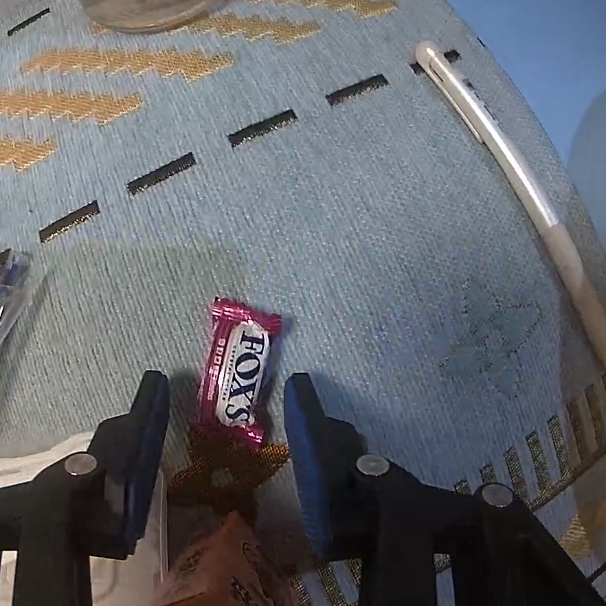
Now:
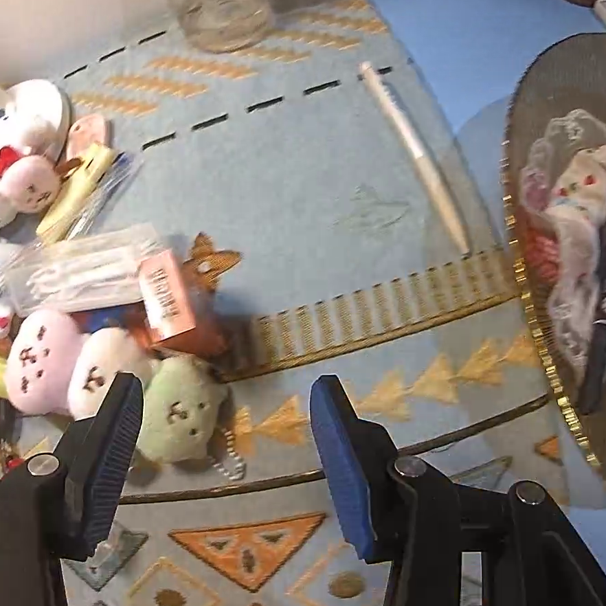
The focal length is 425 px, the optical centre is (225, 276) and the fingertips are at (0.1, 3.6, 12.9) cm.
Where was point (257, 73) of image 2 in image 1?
[232, 65]
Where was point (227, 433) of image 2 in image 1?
out of view
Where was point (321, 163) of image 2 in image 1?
[396, 244]
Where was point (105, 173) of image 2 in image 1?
out of view
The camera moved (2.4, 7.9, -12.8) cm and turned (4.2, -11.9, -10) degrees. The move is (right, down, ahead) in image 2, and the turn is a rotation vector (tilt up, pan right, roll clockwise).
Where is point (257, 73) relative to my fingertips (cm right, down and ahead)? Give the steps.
Same point in image 1: (232, 65)
Lens distortion: significant, but it mostly cancels in the depth
Without the rotation = (232, 65) rotated by (-4.2, 11.9, 10) degrees = (354, 108)
Shift in x = 354 - 257 = 97 px
Pixels from centre = 354 - 225 = 129 px
Depth = (focal length × move right - pixels from centre × move ahead) / shift = (425 × 2.4 - 129 × (-12.8)) / 97 = (1020 - (-1651.2)) / 97 = 2671.2 / 97 = 27.5 cm
Right of the camera ≈ 2.3 cm
Down from the camera ≈ -14.3 cm
From the fingertips = (right, down, depth) - fingertips = (2.3, -14.3, 27.5) - (0.1, 3.6, 12.9) = (2.2, -17.9, 14.6) cm
If I closed now, would that point be between the fingertips? no
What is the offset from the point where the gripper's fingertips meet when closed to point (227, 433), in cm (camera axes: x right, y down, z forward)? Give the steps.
Same point in image 1: out of view, so can't triangulate
Estimated depth ≈ 21.0 cm
Right of the camera ≈ 0.1 cm
Down from the camera ≈ 8.2 cm
From the fingertips = (right, down, depth) - fingertips = (0.1, 8.2, 21.0) - (0.1, 3.6, 12.9) = (0.0, 4.6, 8.1) cm
If I closed now, would that point be between the fingertips? no
